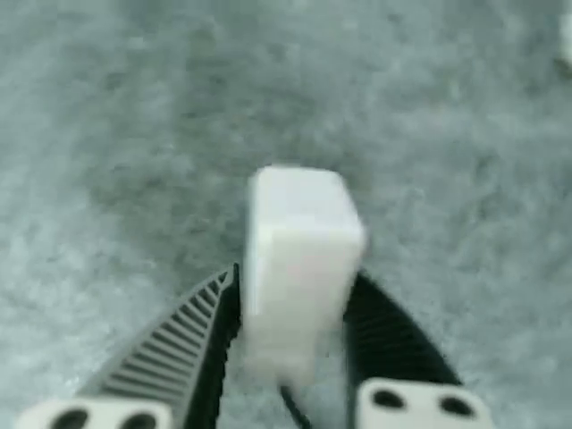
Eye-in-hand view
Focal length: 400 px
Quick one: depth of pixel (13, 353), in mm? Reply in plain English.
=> From the lens, pixel (13, 353) is about 133 mm away.
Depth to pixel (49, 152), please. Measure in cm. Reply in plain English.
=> From the lens, pixel (49, 152) is about 11.8 cm away.
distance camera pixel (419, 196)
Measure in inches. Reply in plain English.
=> Seen from the camera, pixel (419, 196) lies at a depth of 4.7 in.
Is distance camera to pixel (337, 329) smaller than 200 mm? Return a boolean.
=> True
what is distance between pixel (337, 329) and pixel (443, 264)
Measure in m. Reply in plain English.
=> The direct distance between pixel (337, 329) and pixel (443, 264) works out to 0.043 m.
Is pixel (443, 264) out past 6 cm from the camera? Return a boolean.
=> True
